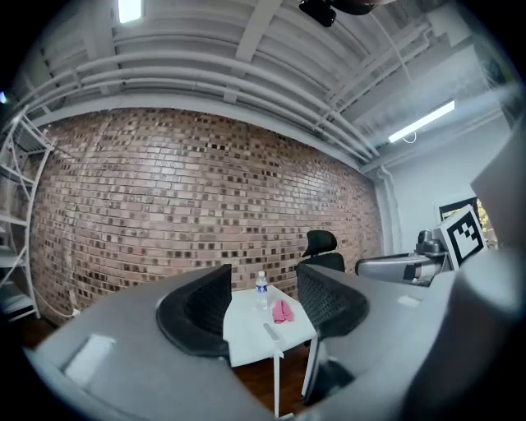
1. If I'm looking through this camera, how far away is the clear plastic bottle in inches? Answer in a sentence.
I'd say 23.1 in.
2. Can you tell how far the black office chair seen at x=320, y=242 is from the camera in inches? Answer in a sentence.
Its depth is about 30.9 in.
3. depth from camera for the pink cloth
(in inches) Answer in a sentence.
I'd say 18.8 in.
